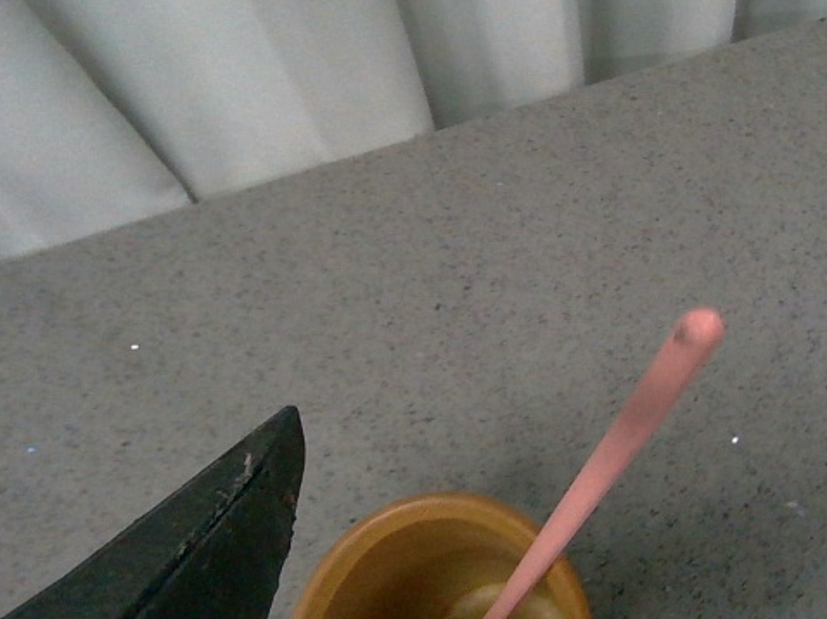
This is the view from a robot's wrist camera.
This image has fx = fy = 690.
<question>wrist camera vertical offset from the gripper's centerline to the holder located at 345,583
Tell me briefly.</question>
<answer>I'd say 4.1 in down.</answer>
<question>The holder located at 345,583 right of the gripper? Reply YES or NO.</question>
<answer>NO.</answer>
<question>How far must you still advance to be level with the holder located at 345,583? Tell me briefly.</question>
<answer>It's 1.9 in.</answer>
